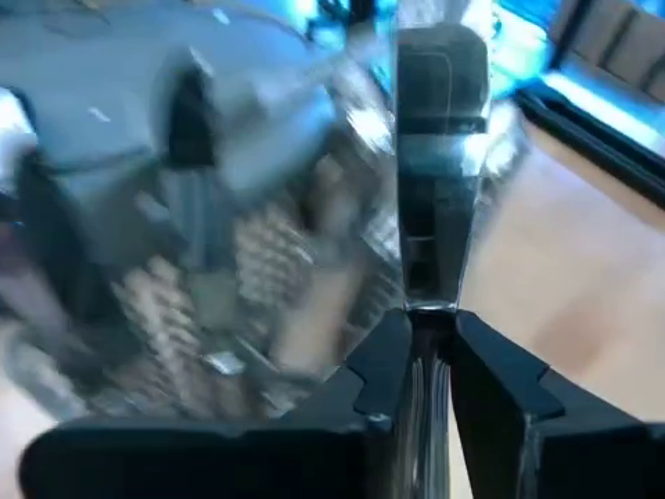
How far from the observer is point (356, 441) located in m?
0.035

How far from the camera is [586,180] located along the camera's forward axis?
52.0cm

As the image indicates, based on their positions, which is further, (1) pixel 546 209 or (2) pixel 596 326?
(1) pixel 546 209

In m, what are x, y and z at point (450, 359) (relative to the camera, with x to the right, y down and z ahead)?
(0.024, 0.022, 0.089)

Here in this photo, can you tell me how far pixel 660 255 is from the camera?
17.46 inches

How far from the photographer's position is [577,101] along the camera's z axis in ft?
2.137

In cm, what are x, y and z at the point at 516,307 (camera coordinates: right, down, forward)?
(16.2, 5.1, 38.3)

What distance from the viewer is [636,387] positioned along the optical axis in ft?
1.109

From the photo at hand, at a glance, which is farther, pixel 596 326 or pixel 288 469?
pixel 596 326

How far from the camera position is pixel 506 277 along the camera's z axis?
0.405 m

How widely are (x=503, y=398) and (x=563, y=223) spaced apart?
1.511ft

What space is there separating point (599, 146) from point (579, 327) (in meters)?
0.315

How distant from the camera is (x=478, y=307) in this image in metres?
0.379

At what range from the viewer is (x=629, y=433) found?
0.109 ft

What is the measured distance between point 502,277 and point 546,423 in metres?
0.374

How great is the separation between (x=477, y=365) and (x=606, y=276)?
0.419 m

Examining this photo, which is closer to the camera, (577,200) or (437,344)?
(437,344)
